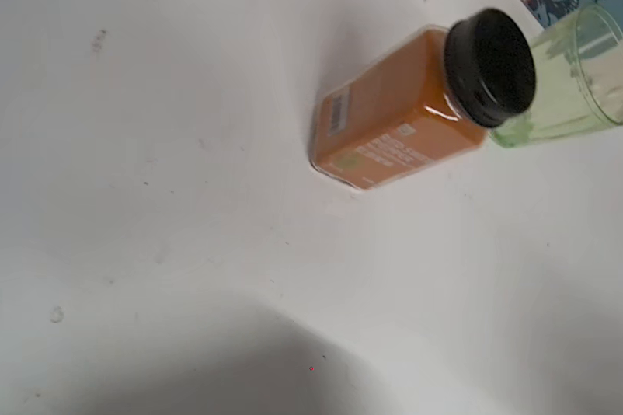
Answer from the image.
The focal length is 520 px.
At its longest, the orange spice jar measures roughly 10.9 cm.
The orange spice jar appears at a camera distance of 21.8 cm.
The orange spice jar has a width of 5.2 cm.
